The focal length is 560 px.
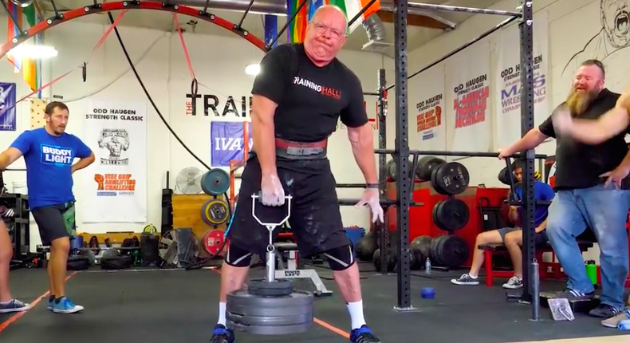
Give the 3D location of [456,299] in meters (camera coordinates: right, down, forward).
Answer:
(0.96, 0.87, 3.83)

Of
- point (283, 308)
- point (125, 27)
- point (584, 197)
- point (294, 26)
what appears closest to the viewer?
point (283, 308)

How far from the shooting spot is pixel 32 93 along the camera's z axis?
24.2 feet

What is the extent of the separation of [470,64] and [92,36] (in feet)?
18.7

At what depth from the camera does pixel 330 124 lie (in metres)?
2.26

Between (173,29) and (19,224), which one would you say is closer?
(19,224)

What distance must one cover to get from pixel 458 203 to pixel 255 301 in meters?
4.73

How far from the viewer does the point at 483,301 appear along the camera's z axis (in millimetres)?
3727

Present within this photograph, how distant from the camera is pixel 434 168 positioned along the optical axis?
6668 mm

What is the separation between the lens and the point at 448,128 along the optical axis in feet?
27.9

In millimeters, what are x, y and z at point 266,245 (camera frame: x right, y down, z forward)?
(-183, 280, 2131)

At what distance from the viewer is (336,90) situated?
2.24m

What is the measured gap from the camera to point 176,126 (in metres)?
8.92

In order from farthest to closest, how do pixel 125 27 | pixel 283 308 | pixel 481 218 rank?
pixel 125 27 → pixel 481 218 → pixel 283 308

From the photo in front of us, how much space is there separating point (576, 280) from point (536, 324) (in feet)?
1.83

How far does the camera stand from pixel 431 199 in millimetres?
7098

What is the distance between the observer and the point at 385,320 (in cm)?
302

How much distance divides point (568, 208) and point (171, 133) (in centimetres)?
681

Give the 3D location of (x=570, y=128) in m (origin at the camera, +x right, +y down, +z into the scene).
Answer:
(1.03, -0.17, 2.25)

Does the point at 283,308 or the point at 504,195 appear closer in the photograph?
the point at 283,308

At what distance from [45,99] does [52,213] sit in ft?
19.0

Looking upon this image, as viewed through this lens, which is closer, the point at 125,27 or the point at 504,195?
the point at 504,195

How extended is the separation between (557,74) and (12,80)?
7480 millimetres
